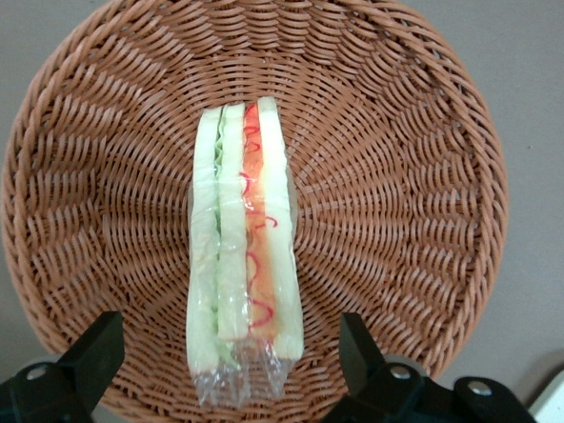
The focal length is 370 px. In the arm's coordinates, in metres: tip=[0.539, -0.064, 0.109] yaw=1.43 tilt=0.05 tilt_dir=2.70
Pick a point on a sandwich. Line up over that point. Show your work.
Sandwich: at (242, 253)
Where the gripper would land: (234, 318)
Gap right in the picture: about 0.004 m
Gap up in the picture: about 0.029 m
Picture right, in the arm's axes = (cos(yaw), sin(yaw)) = (cos(1.43), sin(1.43)) = (0.140, 0.990)
Picture up, in the arm's axes = (-sin(yaw), cos(yaw)) = (-0.990, 0.140)
Move = gap right * picture right + gap up * picture up = 0.004 * (0.140, 0.990) + 0.029 * (-0.990, 0.140) = (-0.028, 0.008) m
New position = tip + move = (0.539, -0.064) + (-0.028, 0.008) = (0.511, -0.056) m
Distance to move = sqrt((-0.028)^2 + 0.008^2) = 0.029 m
Lined up before moving (within 0.02 m)? 0.029 >= 0.02, so no
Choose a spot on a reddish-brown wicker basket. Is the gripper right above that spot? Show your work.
Reddish-brown wicker basket: at (402, 157)
Where the gripper would land: (234, 318)
Gap right in the picture: about 0.111 m
Gap up in the picture: about 0.069 m
Picture right, in the arm's axes = (cos(yaw), sin(yaw)) = (cos(1.43), sin(1.43)) = (0.140, 0.990)
Picture up, in the arm's axes = (-sin(yaw), cos(yaw)) = (-0.990, 0.140)
Move = gap right * picture right + gap up * picture up = 0.111 * (0.140, 0.990) + 0.069 * (-0.990, 0.140) = (-0.053, 0.120) m
New position = tip + move = (0.539, -0.064) + (-0.053, 0.120) = (0.486, 0.056) m
Distance to move = sqrt((-0.053)^2 + 0.120^2) = 0.131 m
Lined up (within 0.02 m)? 0.131 >= 0.02, so no
